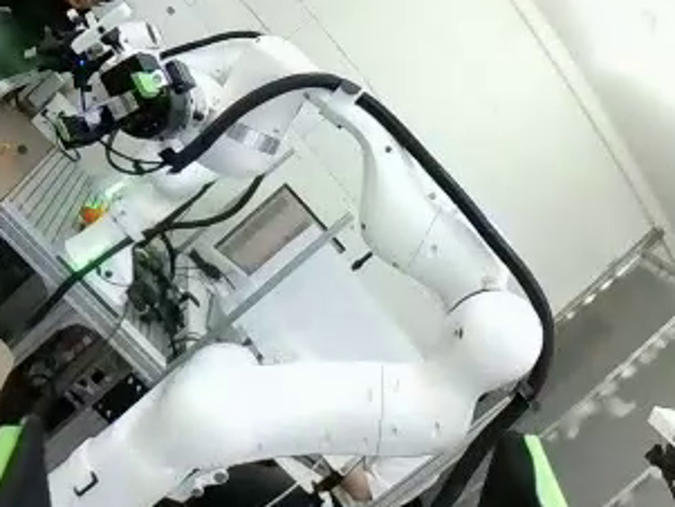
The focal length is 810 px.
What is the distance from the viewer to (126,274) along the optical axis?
193.0cm

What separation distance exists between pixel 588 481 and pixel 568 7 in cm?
191.2

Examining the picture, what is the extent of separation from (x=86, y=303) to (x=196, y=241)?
902 mm

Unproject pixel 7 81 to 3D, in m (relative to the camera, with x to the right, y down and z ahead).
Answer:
(-0.791, -0.421, 1.830)

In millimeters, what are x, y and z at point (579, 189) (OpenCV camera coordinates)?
(1176, -303, 3821)

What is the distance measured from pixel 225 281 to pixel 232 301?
1.983 feet

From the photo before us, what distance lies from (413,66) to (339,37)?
0.350m

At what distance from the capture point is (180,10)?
3132 millimetres

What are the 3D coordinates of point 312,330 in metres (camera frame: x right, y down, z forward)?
(-0.058, 0.190, 1.994)

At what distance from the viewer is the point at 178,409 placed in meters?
0.865

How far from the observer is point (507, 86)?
3562 millimetres

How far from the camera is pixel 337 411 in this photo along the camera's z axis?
0.828m

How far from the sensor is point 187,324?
216.4 cm

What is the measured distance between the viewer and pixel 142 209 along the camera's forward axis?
1888 millimetres

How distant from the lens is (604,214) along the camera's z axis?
3.909 m

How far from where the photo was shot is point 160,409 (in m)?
0.886
